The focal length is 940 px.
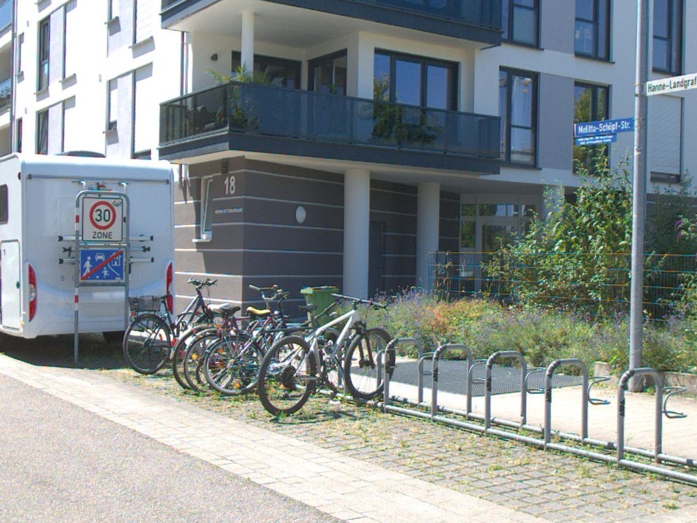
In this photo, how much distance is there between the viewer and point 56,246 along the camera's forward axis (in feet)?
43.0

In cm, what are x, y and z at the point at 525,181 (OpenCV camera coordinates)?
(465, -199, 2488)

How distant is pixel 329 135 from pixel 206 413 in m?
11.5

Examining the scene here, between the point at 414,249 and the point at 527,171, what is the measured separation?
3.64 meters

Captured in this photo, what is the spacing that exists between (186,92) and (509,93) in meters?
8.08

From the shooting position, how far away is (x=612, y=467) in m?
6.47

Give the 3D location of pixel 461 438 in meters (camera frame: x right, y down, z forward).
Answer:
(0.89, 1.33, 7.46)

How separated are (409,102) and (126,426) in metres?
17.8

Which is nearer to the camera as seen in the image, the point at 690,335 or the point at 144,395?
the point at 144,395

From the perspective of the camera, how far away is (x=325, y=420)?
820 centimetres

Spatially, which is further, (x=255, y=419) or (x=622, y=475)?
(x=255, y=419)

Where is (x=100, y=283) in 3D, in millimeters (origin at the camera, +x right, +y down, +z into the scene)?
(-3514, 297, 13335)

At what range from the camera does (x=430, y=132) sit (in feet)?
72.4

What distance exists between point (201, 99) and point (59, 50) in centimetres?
1028

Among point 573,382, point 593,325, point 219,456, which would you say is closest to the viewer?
point 219,456

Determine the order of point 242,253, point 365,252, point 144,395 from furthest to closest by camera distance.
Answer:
point 365,252 → point 242,253 → point 144,395

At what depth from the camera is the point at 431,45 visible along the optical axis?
71.6 feet

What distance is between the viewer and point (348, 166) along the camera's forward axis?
2097 centimetres

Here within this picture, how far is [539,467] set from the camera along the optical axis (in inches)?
259

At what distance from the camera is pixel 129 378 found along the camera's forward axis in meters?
11.0

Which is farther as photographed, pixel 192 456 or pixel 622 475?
pixel 192 456

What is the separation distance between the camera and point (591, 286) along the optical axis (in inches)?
551

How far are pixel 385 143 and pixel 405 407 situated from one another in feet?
41.7
